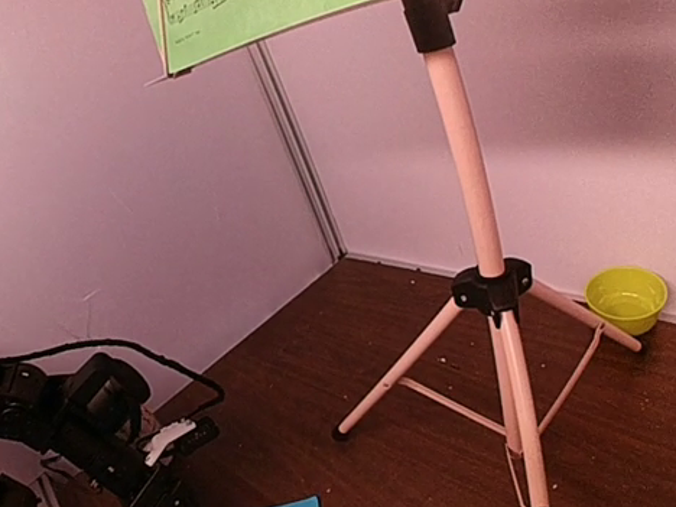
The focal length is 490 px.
lens-to-small lime-green bowl at column 627, row 298 distance ... 58.9 cm.
the point at column 55, row 259 depth from viewpoint ... 66.6 cm.
range to the point at column 462, row 439 ... 52.0 cm.
distance camera to the point at column 367, row 351 ... 71.6 cm.
